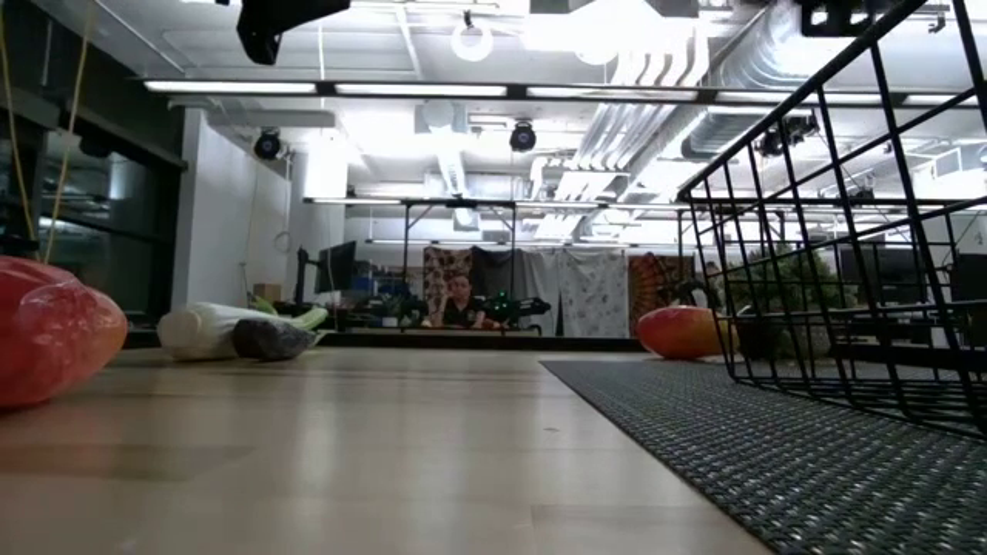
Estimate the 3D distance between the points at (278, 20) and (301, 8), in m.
0.02
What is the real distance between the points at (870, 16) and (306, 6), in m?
0.46
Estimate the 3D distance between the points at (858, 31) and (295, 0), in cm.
45.7
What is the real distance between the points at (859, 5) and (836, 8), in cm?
1.8
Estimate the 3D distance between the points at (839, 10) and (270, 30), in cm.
46.6
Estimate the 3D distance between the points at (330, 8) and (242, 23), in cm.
8.5
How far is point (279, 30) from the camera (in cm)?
44.7
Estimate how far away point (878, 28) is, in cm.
36.7
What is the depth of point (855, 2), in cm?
37.8
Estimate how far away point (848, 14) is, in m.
0.38
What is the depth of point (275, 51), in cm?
49.0
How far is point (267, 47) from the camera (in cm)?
46.3
